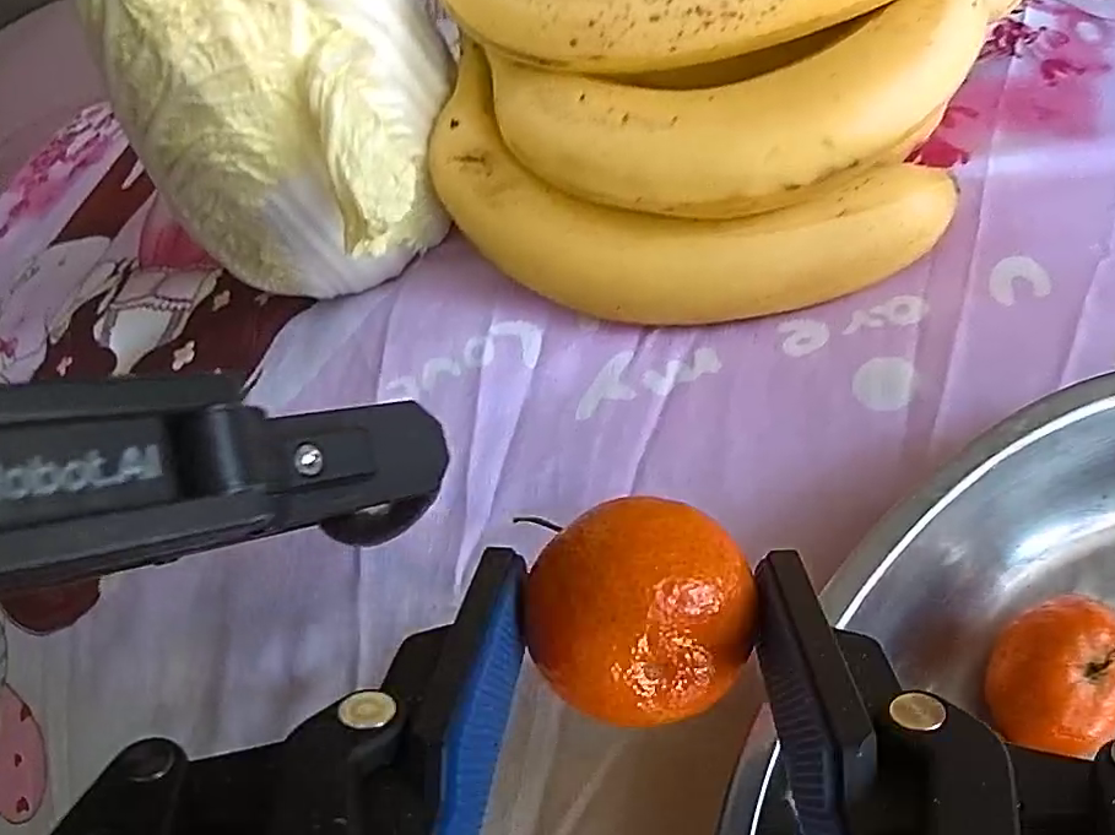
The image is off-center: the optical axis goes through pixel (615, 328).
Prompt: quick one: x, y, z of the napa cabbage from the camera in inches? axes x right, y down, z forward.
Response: (-3.9, -2.9, 6.9)

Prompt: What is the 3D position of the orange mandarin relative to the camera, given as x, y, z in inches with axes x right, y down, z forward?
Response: (0.0, 1.4, 4.2)

